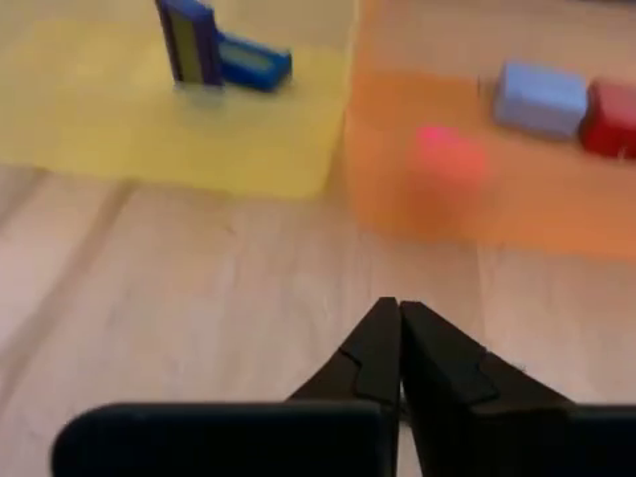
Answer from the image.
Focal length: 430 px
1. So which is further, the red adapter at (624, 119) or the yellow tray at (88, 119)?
red adapter
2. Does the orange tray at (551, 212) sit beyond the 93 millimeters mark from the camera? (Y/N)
Y.
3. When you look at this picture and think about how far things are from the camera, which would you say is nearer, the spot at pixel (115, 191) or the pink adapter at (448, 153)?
pink adapter at (448, 153)
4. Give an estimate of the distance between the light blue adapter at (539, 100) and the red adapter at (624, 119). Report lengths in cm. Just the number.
5.3
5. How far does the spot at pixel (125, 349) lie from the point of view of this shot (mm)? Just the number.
183
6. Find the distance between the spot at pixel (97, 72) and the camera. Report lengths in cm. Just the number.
30.7
